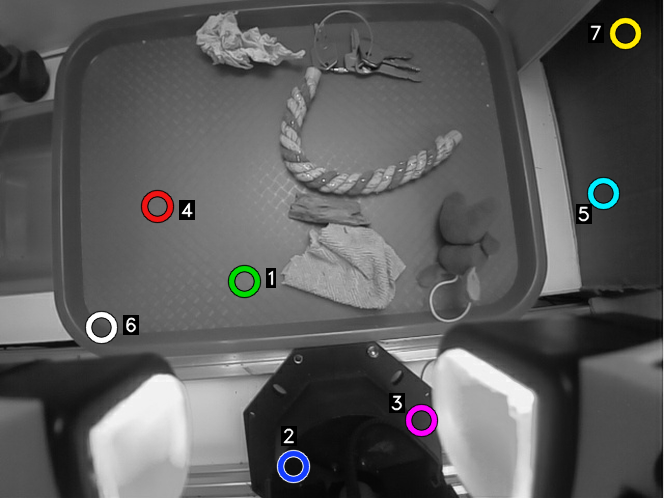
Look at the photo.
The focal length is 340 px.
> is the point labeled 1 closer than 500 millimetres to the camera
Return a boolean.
true
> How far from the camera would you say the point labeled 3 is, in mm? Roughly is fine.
approx. 260 millimetres
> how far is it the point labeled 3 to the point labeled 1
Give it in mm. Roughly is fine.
approx. 179 millimetres
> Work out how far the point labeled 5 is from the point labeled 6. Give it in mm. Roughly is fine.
approx. 440 millimetres
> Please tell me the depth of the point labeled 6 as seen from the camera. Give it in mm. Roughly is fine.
approx. 277 millimetres
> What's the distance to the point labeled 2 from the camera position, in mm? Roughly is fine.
approx. 199 millimetres
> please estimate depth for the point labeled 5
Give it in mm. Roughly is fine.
approx. 274 millimetres
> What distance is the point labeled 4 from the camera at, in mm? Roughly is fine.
approx. 287 millimetres
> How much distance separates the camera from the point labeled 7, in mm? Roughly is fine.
approx. 225 millimetres
